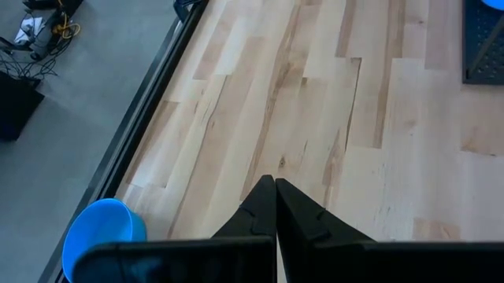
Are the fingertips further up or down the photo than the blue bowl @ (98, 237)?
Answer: In the photo, the fingertips appear further up.
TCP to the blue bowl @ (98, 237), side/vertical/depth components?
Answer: It needs 26.0cm to the left, 22.3cm down and 23.2cm forward.
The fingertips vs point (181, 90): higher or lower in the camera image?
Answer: The fingertips are lower in the camera image.
